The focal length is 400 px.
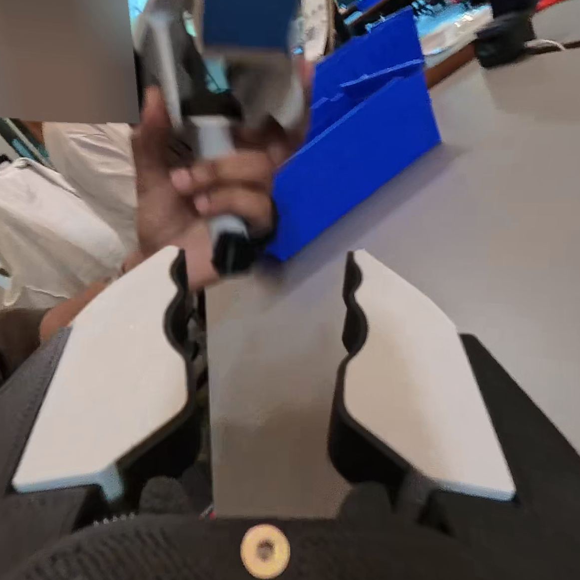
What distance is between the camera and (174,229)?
251 millimetres

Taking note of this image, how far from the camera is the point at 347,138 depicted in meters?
0.47

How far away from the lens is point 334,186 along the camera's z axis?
0.49 m

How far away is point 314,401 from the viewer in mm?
296

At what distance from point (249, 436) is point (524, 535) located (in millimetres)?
263

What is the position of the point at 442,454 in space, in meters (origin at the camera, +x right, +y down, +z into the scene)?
(0.025, 0.027, 0.070)

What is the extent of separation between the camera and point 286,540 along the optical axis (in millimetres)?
54

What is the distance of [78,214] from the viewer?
1.27 meters

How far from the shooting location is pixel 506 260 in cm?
30.0

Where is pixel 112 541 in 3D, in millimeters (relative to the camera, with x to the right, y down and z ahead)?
(-23, 32, 51)

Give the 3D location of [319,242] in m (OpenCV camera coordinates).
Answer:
(0.035, -0.061, 0.496)

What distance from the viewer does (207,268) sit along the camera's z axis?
25.3 centimetres

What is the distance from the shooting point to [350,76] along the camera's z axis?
0.77 meters

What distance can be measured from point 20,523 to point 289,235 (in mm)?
452
